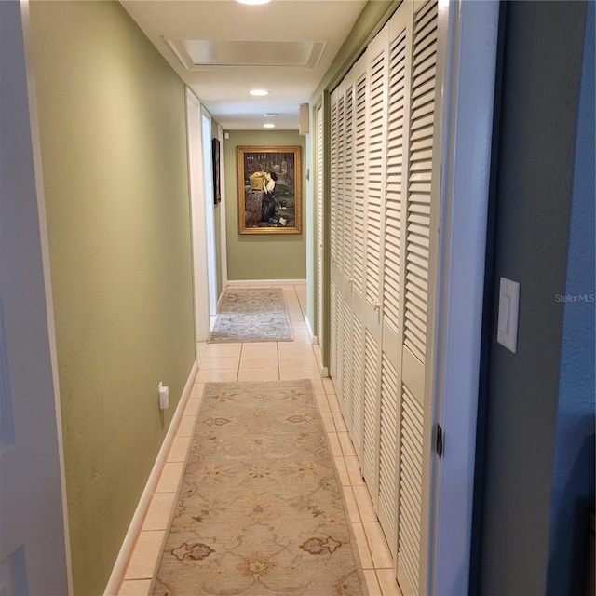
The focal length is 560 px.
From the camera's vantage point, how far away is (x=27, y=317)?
0.97 m

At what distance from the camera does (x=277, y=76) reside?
3.78 metres

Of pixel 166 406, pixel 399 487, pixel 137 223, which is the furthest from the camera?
pixel 166 406

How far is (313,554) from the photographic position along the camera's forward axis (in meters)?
2.20

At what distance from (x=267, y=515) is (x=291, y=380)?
1792 mm

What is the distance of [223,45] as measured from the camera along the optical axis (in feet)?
9.54

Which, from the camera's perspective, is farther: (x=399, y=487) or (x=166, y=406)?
(x=166, y=406)

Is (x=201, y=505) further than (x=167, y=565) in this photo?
Yes

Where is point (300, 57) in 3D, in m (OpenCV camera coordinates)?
(0.01, -1.38, 3.21)

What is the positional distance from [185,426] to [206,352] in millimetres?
1527

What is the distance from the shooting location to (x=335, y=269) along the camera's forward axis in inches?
147

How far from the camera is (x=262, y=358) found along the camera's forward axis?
187 inches

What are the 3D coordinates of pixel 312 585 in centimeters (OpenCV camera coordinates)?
(5, 104, 203)

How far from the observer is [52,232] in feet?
4.87

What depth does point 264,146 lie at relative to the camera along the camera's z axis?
7.70m

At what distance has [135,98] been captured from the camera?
2.48 m

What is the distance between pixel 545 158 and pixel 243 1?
174cm

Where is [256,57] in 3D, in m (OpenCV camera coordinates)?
(-0.24, -1.37, 3.18)

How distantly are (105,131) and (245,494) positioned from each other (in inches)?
67.4

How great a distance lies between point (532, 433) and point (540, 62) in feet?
1.97

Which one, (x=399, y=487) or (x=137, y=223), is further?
(x=137, y=223)

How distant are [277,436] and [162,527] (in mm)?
1015

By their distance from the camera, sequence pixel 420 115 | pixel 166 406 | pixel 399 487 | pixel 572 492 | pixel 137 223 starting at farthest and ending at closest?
pixel 166 406 > pixel 137 223 > pixel 399 487 > pixel 420 115 > pixel 572 492
